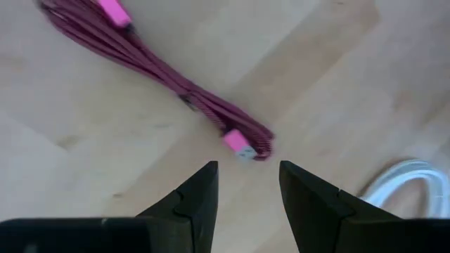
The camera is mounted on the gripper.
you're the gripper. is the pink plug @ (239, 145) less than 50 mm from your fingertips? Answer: no
